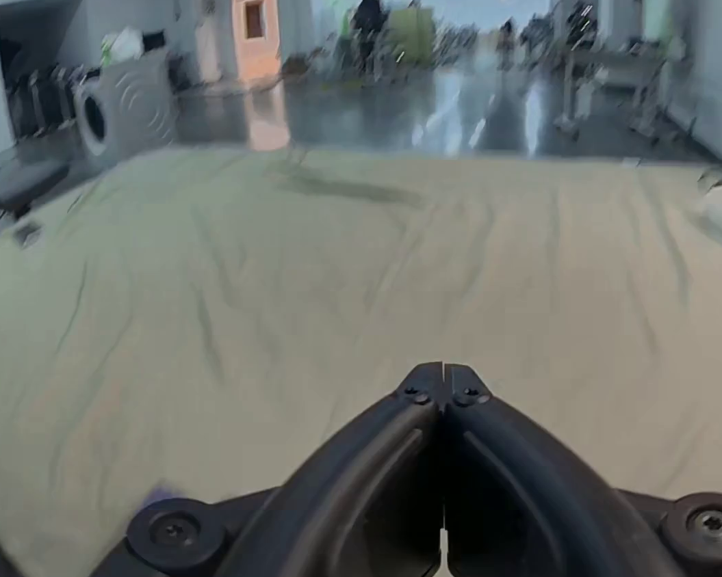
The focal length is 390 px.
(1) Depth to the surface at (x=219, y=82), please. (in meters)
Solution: 6.613
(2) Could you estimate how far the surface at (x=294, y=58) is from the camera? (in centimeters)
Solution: 619.6
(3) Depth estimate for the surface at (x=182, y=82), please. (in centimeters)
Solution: 652.1
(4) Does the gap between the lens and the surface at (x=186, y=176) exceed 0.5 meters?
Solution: Yes.
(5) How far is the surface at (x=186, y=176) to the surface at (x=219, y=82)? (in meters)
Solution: 7.044
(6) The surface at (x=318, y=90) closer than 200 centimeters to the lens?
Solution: No.
